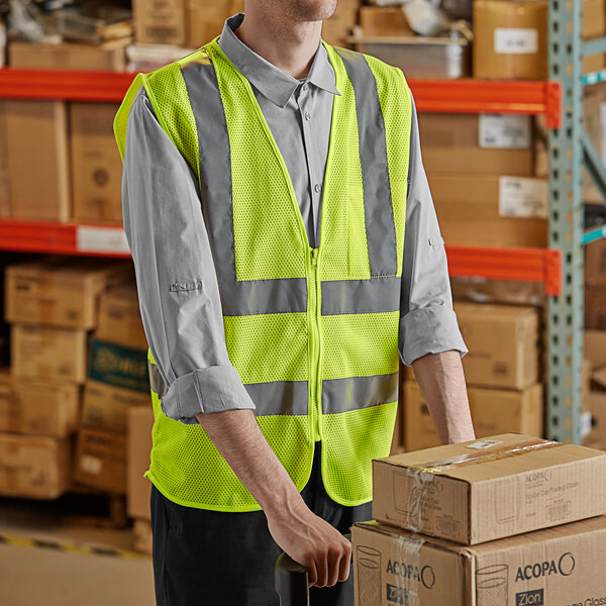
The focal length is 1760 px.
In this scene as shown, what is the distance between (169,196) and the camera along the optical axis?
271cm

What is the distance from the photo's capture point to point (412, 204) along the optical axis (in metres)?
3.11

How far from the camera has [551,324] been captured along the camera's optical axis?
575 cm

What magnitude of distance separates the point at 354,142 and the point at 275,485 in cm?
73

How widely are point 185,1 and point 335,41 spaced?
0.58 meters

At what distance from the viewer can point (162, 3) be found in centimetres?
617

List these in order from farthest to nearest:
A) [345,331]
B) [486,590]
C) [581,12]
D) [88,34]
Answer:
[88,34] > [581,12] > [345,331] > [486,590]

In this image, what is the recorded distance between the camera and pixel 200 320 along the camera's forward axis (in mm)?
2669

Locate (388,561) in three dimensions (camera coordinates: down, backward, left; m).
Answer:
(0.33, -2.26, -0.11)

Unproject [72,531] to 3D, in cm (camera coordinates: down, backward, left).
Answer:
(92, -711, 93)

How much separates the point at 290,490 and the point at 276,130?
679 millimetres

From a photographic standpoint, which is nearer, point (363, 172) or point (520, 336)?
point (363, 172)

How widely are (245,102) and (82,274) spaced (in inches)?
153

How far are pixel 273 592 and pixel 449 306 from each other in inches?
22.8

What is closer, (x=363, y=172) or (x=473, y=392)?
(x=363, y=172)

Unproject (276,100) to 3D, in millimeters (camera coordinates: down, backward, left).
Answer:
(-339, -2947, 45)

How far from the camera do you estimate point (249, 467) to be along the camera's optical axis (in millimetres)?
2611

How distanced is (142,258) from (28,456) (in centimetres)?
434

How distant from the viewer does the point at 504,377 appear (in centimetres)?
580

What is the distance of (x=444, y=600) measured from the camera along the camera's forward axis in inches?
83.6

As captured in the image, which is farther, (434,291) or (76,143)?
(76,143)

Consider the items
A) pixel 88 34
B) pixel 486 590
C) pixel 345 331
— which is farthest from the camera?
pixel 88 34

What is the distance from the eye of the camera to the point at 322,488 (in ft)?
9.97
